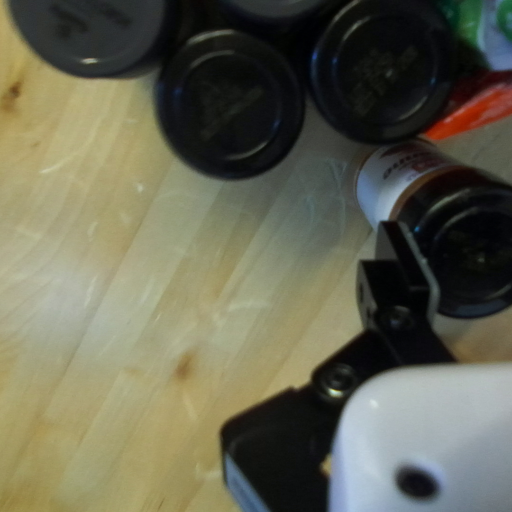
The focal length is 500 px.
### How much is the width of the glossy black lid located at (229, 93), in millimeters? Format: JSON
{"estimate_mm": 42}

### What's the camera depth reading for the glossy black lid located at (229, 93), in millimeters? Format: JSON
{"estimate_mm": 143}

